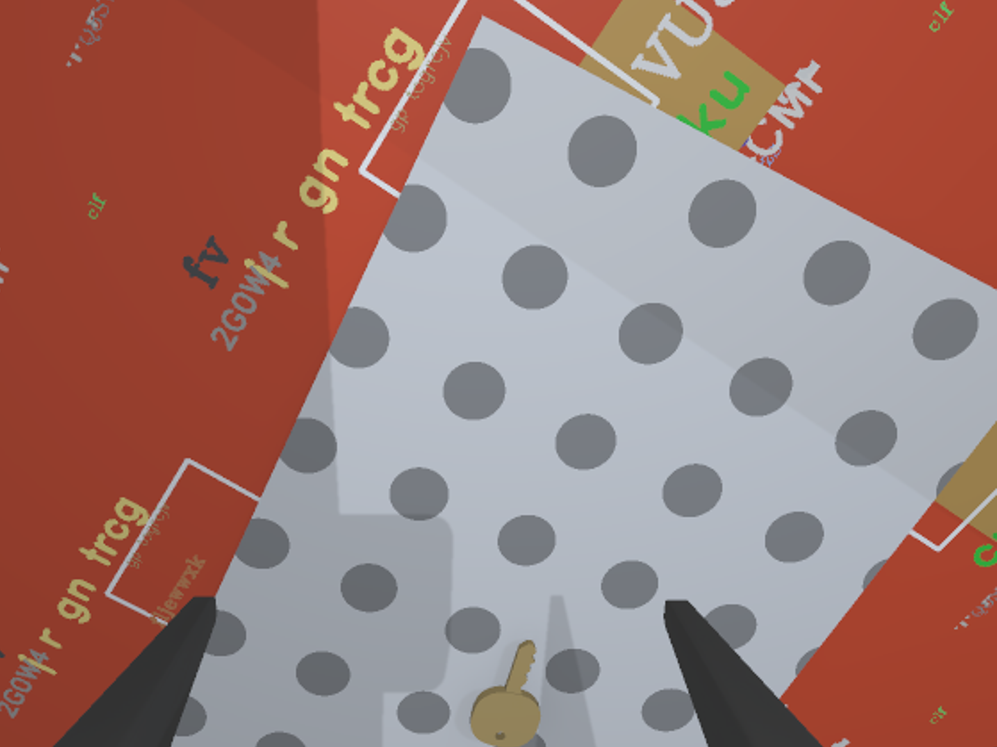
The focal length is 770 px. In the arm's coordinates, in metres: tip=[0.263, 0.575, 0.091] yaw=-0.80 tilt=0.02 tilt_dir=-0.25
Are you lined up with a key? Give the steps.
Key: at (509, 706)
Where the gripper would land: (434, 396)
Error right in the image ~ 0.029 m
Error up in the image ~ -0.126 m
Image right, in the arm's axes = (cos(yaw), sin(yaw)) = (cos(-0.80), sin(-0.80)) = (0.697, -0.717)
Image up, in the arm's axes = (-sin(yaw), cos(yaw)) = (0.717, 0.697)
Move = error right * image right + error up * image up = 0.029 * (0.697, -0.717) + (-0.126) * (0.717, 0.697) = (-0.070, -0.109) m
New position = tip + move = (0.263, 0.575) + (-0.070, -0.109) = (0.193, 0.466) m
Length of the move = sqrt((-0.070)**2 + (-0.109)**2) = 0.130 m
Lined up (within 0.02 m)? 0.130 >= 0.02, so no
